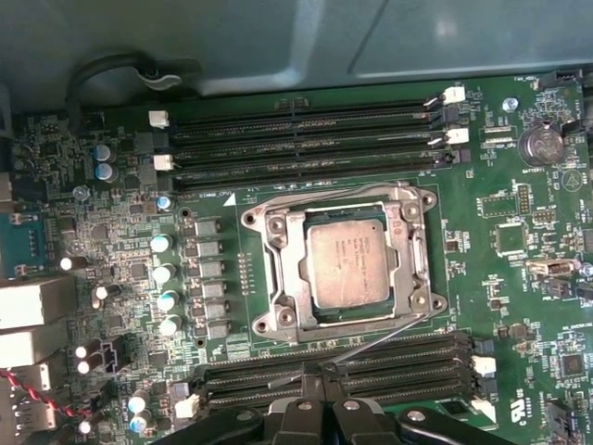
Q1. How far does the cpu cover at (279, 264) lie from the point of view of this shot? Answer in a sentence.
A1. The cpu cover at (279, 264) sits 183 millimetres from the camera.

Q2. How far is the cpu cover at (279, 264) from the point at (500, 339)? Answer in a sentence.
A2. Going straight from the cpu cover at (279, 264) to the point at (500, 339) covers 128 millimetres.

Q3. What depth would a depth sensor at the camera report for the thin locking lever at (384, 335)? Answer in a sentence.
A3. The distance between the lens and the thin locking lever at (384, 335) is 192 millimetres.

